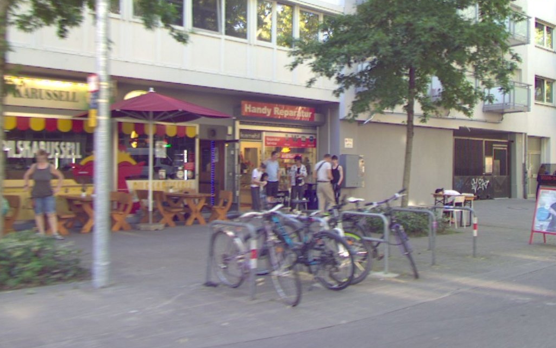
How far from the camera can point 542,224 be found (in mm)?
11147

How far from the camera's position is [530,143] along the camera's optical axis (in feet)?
85.0

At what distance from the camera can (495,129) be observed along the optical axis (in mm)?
25740

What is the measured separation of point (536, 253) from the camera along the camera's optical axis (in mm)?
9465

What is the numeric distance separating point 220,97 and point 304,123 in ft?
11.1

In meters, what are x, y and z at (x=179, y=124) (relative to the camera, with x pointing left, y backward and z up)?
(2.75, -14.80, 1.32)

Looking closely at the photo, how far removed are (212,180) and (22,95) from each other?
610 cm

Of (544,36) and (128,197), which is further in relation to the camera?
(544,36)

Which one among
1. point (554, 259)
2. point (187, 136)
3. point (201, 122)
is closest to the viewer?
point (554, 259)

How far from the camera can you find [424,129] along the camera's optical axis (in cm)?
2062

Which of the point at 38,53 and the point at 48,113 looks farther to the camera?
the point at 48,113

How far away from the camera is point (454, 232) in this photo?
12056mm

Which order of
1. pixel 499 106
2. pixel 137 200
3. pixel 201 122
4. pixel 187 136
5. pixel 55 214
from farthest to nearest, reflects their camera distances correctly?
pixel 499 106 > pixel 187 136 > pixel 201 122 > pixel 137 200 > pixel 55 214

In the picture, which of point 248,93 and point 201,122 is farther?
point 248,93

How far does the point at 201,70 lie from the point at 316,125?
5.44 meters

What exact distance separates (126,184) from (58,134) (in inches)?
284

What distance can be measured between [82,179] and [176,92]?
11.3ft

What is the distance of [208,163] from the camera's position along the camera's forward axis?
1654 cm

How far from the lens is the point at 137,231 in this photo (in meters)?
11.4

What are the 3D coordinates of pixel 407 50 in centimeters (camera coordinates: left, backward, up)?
(-256, -1082, 236)

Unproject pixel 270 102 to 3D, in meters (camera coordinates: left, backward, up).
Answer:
(0.23, -16.36, 2.09)

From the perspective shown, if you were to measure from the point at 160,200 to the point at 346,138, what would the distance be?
7327mm

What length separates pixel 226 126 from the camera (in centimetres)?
1577
